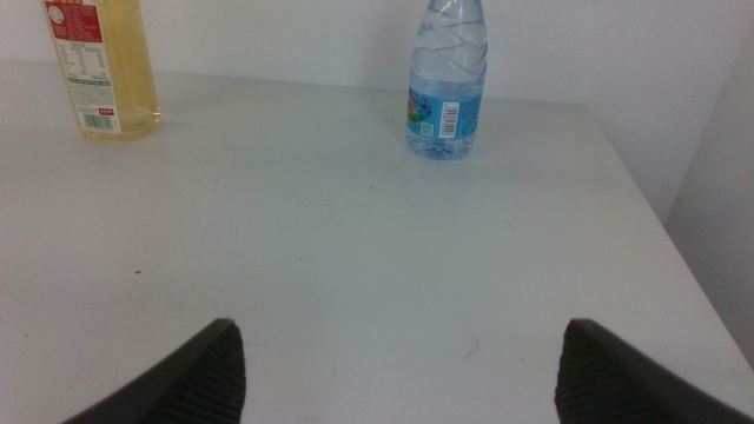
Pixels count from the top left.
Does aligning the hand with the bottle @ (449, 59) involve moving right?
yes

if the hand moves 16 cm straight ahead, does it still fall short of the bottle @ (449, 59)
yes

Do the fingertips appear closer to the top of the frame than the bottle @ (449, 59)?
no

